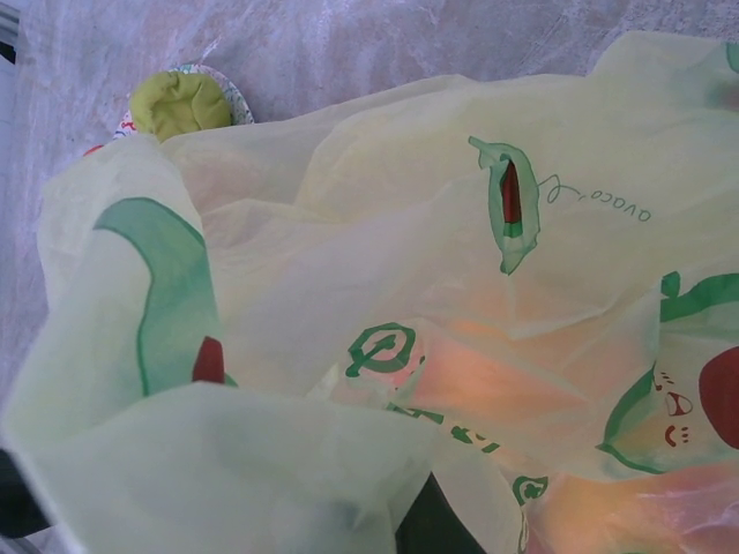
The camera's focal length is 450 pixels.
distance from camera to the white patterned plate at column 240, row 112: 32.9 cm
